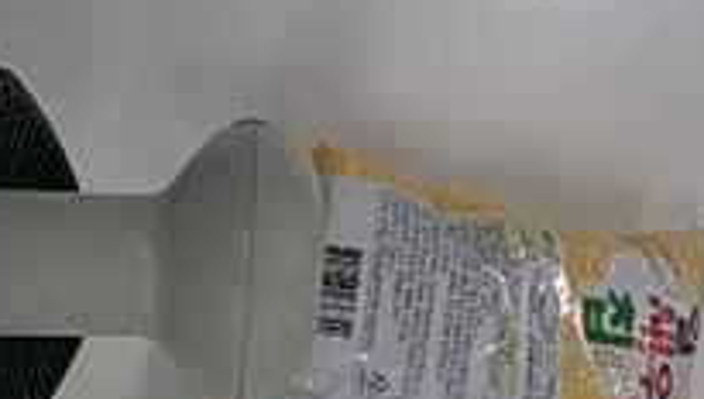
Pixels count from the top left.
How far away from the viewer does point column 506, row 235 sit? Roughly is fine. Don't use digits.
twenty-nine centimetres
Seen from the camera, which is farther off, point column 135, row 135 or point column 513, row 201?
point column 513, row 201
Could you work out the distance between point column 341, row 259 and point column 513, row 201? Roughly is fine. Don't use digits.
thirteen centimetres
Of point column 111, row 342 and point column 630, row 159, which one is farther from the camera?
point column 630, row 159
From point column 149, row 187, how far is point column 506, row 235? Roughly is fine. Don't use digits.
fourteen centimetres
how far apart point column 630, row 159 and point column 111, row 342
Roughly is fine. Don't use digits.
twenty-six centimetres
